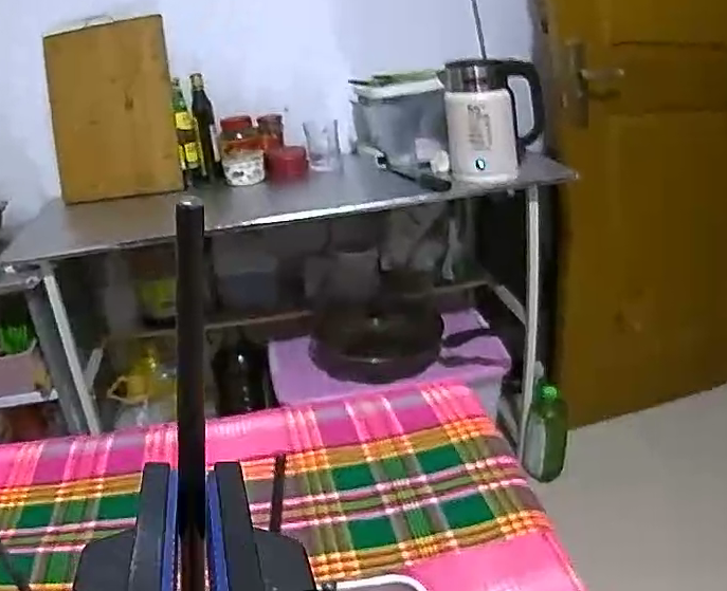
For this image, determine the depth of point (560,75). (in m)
1.34
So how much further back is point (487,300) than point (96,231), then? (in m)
0.41
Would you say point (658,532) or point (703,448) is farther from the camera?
point (703,448)
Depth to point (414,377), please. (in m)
1.43
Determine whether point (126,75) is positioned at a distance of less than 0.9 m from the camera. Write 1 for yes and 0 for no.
0
